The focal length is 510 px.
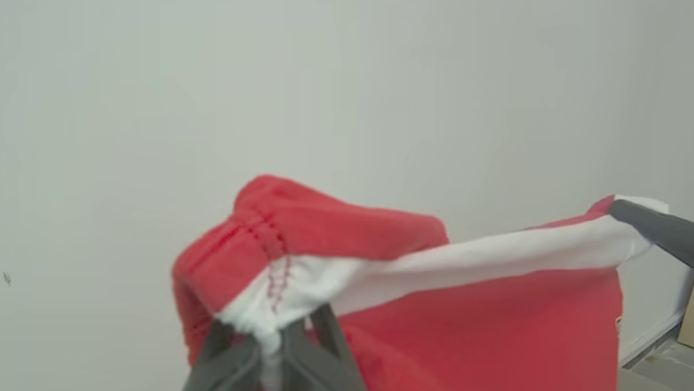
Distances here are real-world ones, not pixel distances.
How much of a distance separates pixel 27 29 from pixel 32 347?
237 mm

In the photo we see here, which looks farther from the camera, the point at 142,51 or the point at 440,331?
the point at 142,51

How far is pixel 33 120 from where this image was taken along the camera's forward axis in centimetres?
33.2

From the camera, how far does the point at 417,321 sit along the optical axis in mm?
156

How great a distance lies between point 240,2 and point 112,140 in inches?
5.79

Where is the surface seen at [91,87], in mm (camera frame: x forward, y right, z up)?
(349, -181, 78)

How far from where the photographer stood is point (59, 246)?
0.362 meters

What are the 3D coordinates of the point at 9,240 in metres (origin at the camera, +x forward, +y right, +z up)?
(0.339, -0.249, -0.031)

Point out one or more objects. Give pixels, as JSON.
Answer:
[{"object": "white band", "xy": [484, 261]}]

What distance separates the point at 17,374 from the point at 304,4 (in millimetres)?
385

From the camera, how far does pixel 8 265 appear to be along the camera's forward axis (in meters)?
0.341

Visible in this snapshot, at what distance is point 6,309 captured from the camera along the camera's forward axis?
1.127 feet

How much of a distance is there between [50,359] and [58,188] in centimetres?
14.3

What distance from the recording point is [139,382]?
421 millimetres

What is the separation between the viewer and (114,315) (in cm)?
39.9

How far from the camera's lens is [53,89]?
13.18 inches
